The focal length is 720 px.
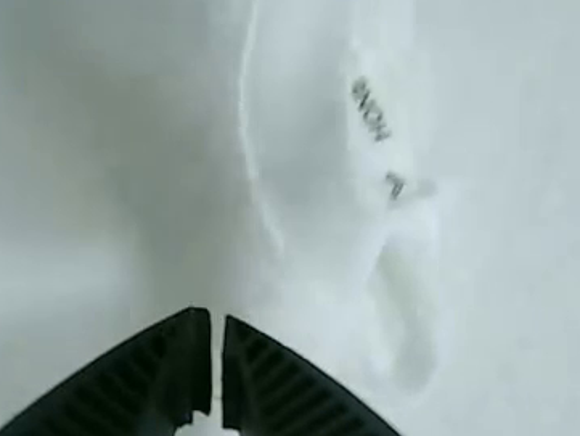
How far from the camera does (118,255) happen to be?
0.161 meters

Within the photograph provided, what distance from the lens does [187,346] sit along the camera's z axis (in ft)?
0.403

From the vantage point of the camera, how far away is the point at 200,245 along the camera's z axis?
163 millimetres

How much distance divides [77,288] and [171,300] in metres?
0.021

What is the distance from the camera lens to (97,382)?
4.31 inches

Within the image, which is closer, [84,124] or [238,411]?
[238,411]

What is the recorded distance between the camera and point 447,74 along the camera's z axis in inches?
6.48

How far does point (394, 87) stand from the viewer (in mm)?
163

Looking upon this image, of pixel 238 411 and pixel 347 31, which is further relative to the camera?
pixel 347 31

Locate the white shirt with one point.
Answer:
[40, 166]

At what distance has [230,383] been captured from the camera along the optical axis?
0.403 ft

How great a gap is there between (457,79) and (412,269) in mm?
44

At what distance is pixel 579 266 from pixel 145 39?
112 millimetres

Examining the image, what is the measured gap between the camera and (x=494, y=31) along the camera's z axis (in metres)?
0.165

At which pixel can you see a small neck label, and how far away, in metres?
[368, 118], 0.163 metres

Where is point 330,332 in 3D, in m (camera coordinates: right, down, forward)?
(0.009, 0.027, 0.169)

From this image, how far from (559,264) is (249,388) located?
94mm

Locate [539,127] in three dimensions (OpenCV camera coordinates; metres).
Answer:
(0.056, -0.020, 0.169)
